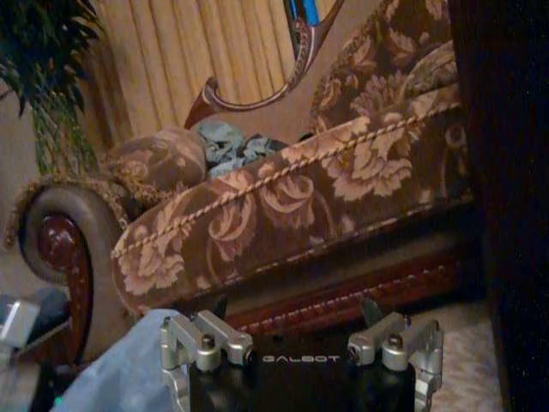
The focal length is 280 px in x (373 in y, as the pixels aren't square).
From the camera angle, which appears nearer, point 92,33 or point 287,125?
point 287,125

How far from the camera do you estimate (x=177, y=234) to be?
751 mm

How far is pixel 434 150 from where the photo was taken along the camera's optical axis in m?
0.649

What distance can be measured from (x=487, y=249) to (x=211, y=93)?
1628 millimetres

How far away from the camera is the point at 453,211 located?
2.425ft

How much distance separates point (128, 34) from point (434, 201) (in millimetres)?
2590

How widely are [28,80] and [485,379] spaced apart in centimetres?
260.6

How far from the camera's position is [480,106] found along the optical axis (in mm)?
357

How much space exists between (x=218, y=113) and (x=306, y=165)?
1151mm

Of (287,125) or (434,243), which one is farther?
(287,125)

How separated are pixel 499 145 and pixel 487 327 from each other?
1.714ft

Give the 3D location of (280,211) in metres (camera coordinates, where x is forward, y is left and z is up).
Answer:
(0.704, -0.008, -0.001)

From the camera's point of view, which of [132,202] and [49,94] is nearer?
[132,202]

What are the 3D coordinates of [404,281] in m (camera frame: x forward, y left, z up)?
(0.770, -0.354, -0.146)

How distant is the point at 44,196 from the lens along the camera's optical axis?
84.8 cm

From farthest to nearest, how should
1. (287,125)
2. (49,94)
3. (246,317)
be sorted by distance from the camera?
(49,94), (287,125), (246,317)

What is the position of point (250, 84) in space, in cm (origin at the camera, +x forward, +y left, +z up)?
(233.3, 22.6, 79.5)

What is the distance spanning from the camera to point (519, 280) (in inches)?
14.79

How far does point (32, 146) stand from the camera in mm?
1992

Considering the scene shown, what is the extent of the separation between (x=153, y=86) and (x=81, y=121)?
0.607m

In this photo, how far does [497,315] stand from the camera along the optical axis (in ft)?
1.307

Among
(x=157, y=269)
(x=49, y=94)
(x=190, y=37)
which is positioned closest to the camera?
(x=157, y=269)

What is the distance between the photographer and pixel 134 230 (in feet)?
2.606
